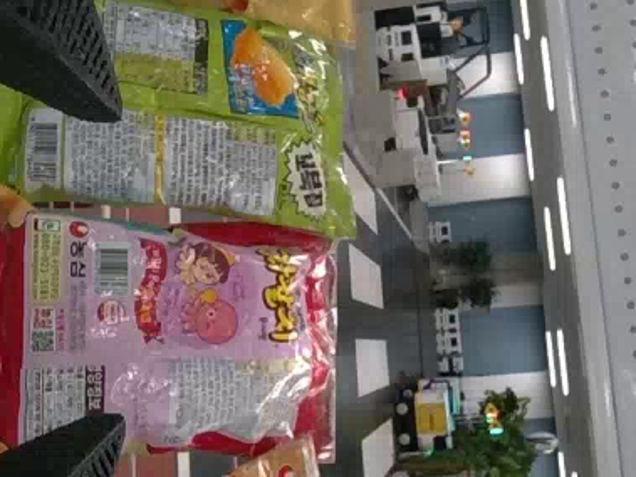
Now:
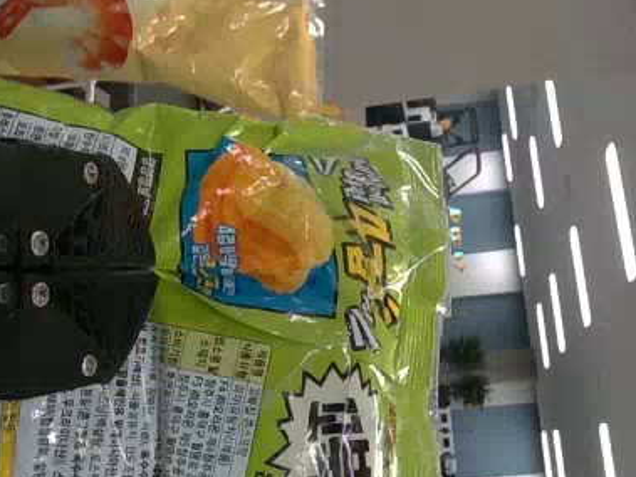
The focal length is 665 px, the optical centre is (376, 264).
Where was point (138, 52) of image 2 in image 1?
[254, 3]
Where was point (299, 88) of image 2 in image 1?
[343, 21]
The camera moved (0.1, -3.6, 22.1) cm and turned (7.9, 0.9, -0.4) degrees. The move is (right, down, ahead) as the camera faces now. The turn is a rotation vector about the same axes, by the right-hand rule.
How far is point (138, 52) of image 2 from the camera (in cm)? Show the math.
Match in image 1: (254, 3)
Lens distortion: small
Without the rotation = (254, 3) rotated by (-7.9, -0.9, 0.4) degrees = (250, 103)
Shift in x = 250 - 138 = 112 px
Pixels from centre = 250 - 376 = -126 px
Depth = (focal length · move right - pixels from centre · move ahead) / shift = (665 · 0.1 - (-126) · 22.1) / 112 = (66.5 - (-2784.6)) / 112 = 2851.1 / 112 = 25.5 cm
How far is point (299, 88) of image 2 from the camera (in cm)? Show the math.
Match in image 1: (343, 21)
Lens distortion: small
Without the rotation = (343, 21) rotated by (-7.9, -0.9, 0.4) degrees = (335, 120)
Shift in x = 335 - 299 = 36 px
Pixels from centre = 335 - 376 = -41 px
Depth = (focal length · move right - pixels from centre · move ahead) / shift = (665 · 0.1 - (-41) · 22.1) / 36 = (66.5 - (-906.1)) / 36 = 972.6 / 36 = 27.0 cm
